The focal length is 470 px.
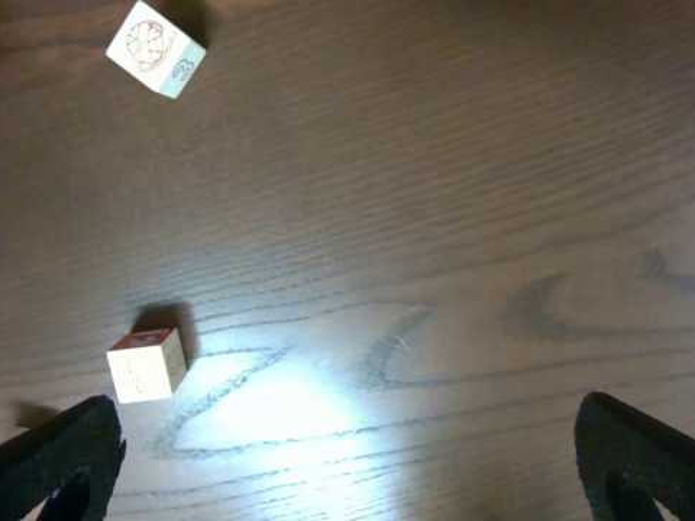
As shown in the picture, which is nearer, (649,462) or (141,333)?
(649,462)

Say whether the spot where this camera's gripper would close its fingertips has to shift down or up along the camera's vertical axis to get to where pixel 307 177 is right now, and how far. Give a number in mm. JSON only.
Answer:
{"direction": "up", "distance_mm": 80}

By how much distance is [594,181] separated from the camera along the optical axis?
261mm

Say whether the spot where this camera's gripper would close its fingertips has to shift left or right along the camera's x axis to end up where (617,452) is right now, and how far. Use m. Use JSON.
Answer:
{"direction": "right", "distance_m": 0.046}

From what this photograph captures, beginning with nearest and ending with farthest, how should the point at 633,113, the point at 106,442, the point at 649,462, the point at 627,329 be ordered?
the point at 649,462, the point at 106,442, the point at 633,113, the point at 627,329

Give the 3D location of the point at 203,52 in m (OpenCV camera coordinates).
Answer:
(-0.075, -0.108, 0.242)

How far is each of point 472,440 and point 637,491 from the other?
232mm

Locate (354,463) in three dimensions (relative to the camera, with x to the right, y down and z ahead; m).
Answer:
(0.004, 0.127, 0.293)

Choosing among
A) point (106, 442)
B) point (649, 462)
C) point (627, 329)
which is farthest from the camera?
point (627, 329)

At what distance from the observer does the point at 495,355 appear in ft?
0.92

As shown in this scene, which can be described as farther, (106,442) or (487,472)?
(487,472)

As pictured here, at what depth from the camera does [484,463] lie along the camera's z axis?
29.4 cm

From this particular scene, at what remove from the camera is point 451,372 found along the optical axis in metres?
0.28

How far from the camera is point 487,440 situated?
11.46 inches

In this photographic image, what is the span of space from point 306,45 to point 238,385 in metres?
0.20

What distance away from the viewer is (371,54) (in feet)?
0.81

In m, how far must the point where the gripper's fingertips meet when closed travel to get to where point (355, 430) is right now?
0.21

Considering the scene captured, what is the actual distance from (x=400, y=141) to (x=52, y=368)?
0.24 meters

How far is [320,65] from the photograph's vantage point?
24.8 centimetres

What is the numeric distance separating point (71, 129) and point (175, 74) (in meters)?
0.07

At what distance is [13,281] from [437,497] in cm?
28.9

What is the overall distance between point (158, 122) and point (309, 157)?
0.08 meters

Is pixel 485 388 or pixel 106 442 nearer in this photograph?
pixel 106 442

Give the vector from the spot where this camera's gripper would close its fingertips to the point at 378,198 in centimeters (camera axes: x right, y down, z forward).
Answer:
(1.9, -6.9, 16.7)

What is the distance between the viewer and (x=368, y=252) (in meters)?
0.27

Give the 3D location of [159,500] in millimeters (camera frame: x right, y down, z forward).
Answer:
(-120, 153, 297)

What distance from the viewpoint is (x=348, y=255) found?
0.27 m
